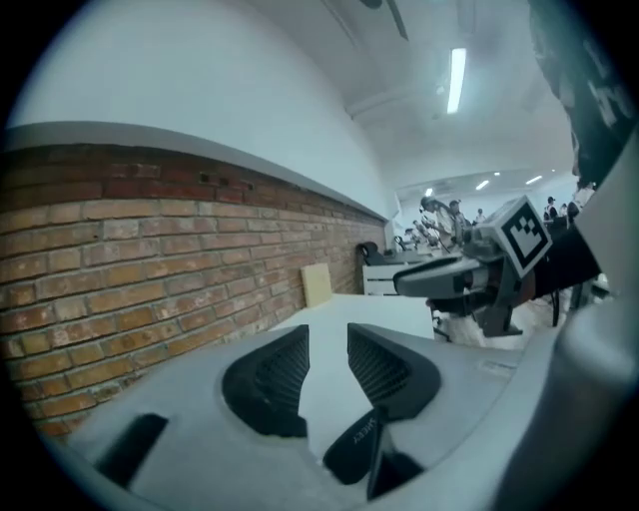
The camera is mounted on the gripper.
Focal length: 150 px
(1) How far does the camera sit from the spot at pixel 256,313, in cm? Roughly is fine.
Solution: about 55 cm
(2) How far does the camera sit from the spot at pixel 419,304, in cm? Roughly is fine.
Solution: about 60 cm
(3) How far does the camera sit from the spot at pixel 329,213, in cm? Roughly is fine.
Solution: about 113 cm
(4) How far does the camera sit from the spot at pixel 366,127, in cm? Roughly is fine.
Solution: about 219 cm
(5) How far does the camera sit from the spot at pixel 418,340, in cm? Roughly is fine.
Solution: about 7 cm
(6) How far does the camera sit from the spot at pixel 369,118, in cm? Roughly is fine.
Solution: about 195 cm
